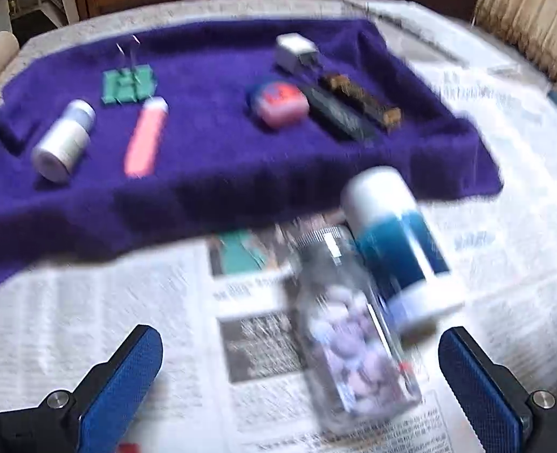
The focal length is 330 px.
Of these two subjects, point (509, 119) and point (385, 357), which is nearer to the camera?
point (385, 357)

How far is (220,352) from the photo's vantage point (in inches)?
5.28

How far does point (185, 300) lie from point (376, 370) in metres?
0.090

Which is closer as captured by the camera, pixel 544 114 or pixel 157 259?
pixel 157 259

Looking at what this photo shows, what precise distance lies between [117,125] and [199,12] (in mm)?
283

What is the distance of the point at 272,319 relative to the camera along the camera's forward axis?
5.70 inches

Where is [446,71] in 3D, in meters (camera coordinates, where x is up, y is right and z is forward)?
(0.185, 0.194, 0.323)

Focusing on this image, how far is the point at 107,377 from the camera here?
7.6cm

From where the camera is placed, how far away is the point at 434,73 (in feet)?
1.034

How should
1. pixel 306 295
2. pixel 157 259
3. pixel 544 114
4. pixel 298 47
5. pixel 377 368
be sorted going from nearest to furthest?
pixel 377 368, pixel 306 295, pixel 157 259, pixel 298 47, pixel 544 114

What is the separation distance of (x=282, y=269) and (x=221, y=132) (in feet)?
0.346

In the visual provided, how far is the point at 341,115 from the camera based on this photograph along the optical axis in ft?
0.709

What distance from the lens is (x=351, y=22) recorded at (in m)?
0.283

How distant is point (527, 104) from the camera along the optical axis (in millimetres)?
319

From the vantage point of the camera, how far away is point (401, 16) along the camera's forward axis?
44.3 cm

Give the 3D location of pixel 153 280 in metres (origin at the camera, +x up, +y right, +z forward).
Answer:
(-0.026, -0.061, 0.152)

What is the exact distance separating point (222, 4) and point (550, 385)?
1.836 ft

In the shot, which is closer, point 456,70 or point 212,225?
point 212,225

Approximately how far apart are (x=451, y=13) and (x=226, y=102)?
109.09 inches

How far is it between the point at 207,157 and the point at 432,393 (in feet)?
0.587

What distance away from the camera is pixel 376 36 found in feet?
1.015

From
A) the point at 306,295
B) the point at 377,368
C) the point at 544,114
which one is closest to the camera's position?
the point at 377,368

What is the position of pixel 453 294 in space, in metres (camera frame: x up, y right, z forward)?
(-0.028, 0.071, 0.120)
